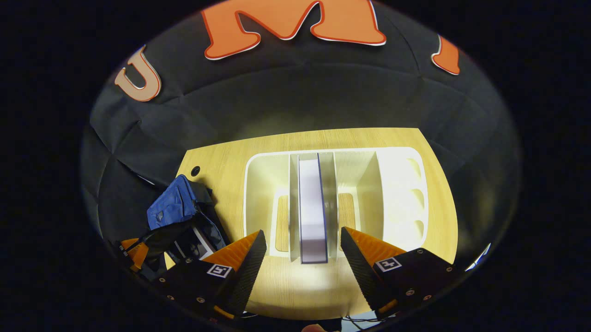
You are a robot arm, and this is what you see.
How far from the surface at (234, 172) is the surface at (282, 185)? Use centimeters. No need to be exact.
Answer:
About 20 centimeters
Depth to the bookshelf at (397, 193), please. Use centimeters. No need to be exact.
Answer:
About 21 centimeters
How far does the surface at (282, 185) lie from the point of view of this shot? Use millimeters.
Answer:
About 395 millimeters
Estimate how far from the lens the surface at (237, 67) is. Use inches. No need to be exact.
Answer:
About 9 inches
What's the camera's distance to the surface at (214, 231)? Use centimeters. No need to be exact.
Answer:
About 35 centimeters
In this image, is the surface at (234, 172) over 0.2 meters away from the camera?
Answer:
Yes
